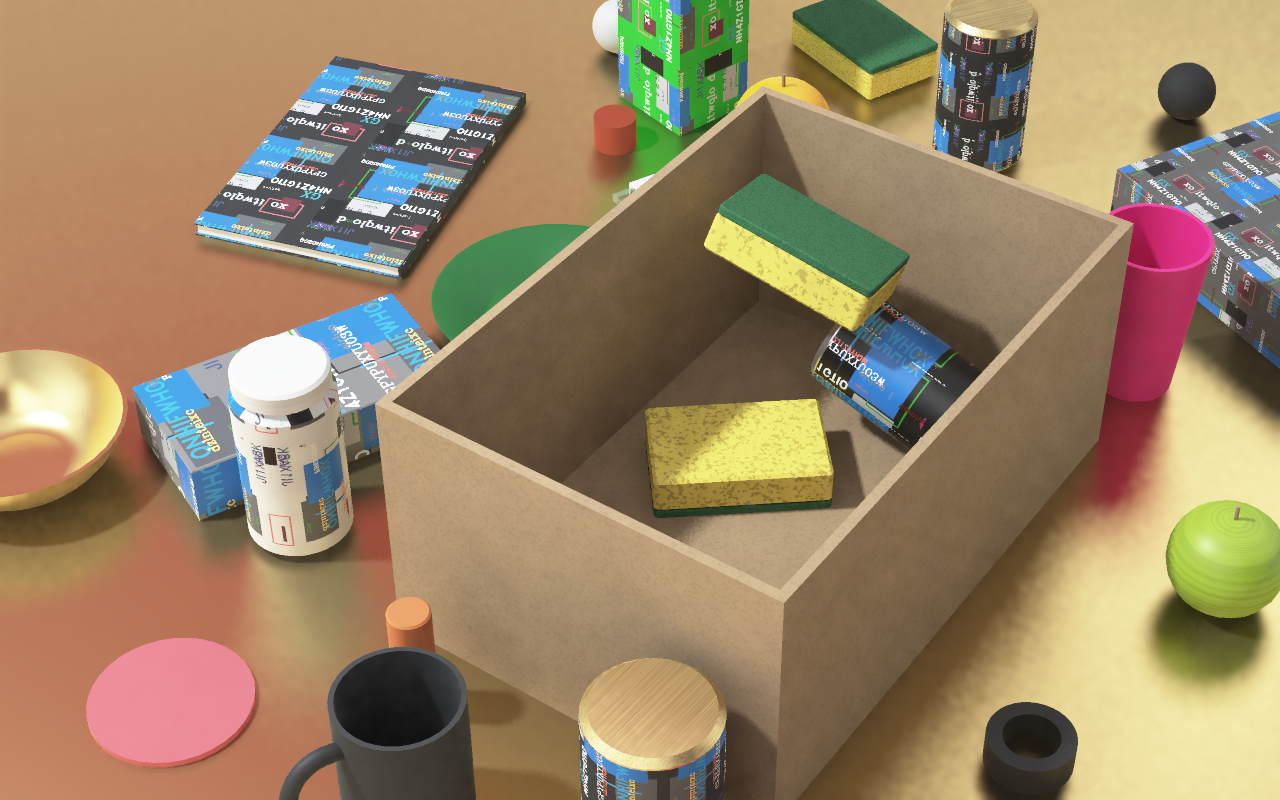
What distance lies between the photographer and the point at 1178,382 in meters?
1.501

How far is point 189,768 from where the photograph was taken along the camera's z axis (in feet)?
4.128

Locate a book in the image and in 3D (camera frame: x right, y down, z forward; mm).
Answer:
[363, 167], at (-202, -170, 1678)

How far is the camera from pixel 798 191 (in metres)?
1.487

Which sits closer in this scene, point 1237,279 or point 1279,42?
point 1237,279

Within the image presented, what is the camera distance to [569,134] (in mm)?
1727

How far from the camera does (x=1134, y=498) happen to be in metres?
1.417

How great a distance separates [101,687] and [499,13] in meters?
0.760

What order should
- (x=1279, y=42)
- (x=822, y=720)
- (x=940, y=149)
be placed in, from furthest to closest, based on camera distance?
(x=1279, y=42) > (x=940, y=149) > (x=822, y=720)

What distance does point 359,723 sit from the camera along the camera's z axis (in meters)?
1.217

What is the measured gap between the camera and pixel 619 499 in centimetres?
141.6

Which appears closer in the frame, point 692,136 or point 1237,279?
point 1237,279

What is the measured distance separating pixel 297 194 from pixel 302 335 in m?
0.204

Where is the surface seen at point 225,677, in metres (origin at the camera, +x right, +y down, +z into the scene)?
(-0.235, 0.158, 1.304)

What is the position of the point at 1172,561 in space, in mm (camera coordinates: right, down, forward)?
(307, 93, 1323)

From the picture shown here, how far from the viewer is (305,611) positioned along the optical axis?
4.425 feet

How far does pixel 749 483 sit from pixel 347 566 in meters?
0.247

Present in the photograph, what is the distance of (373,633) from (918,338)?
0.374 meters
